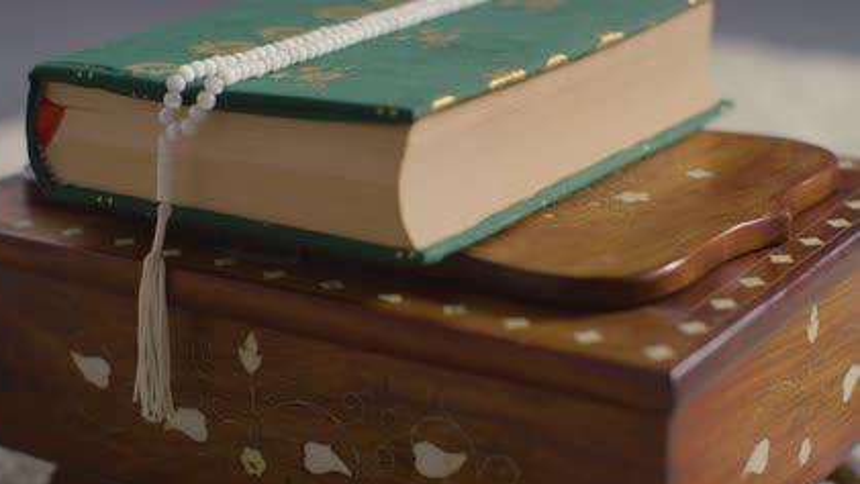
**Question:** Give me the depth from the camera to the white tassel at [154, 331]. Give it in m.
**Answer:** 0.893 m

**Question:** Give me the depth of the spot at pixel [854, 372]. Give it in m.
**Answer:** 0.946 m

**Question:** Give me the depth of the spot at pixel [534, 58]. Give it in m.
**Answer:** 0.878 m

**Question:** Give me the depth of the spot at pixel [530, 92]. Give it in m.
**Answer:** 0.882 m

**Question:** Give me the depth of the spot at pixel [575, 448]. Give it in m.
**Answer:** 0.813 m

